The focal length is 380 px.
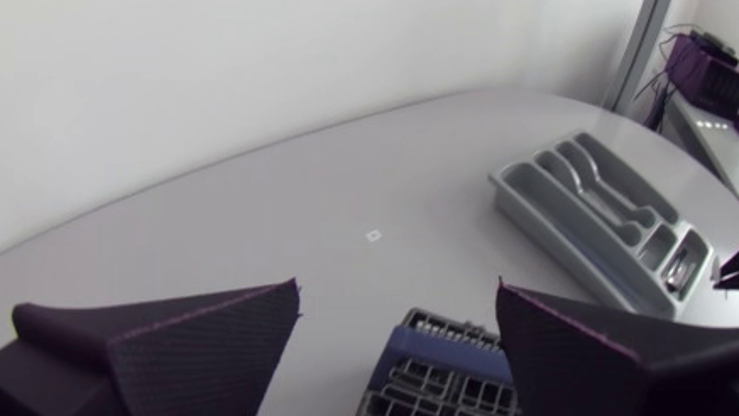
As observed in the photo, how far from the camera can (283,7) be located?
523 mm

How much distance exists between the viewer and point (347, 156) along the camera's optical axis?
0.65 m

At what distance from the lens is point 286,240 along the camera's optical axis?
20.61 inches

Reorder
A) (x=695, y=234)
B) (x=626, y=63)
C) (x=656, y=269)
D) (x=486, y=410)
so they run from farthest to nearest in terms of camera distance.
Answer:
(x=626, y=63), (x=695, y=234), (x=656, y=269), (x=486, y=410)

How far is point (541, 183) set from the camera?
559mm

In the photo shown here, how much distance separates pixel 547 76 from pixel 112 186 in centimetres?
111.0

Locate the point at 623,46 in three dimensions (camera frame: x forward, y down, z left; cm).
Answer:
(110.3, -60.2, -92.7)

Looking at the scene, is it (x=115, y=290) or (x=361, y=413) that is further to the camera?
(x=115, y=290)

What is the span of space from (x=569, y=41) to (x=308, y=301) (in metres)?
1.00

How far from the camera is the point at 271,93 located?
2.028 ft

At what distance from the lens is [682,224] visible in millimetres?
501

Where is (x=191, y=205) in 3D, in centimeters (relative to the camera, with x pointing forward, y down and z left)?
(56.2, -0.2, 28.2)

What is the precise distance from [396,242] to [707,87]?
1.24 metres

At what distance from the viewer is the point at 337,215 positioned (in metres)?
0.56

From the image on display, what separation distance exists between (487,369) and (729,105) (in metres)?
1.48

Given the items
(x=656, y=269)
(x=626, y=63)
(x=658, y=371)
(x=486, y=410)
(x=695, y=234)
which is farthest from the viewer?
(x=626, y=63)

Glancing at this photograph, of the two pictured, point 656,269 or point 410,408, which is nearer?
point 410,408

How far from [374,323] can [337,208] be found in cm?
19.4

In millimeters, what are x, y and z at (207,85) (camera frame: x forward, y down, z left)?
(545, -188, 260)

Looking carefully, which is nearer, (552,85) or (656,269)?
(656,269)

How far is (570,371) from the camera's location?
0.200ft

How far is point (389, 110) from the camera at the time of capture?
0.77 meters

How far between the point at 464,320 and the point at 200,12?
0.55m
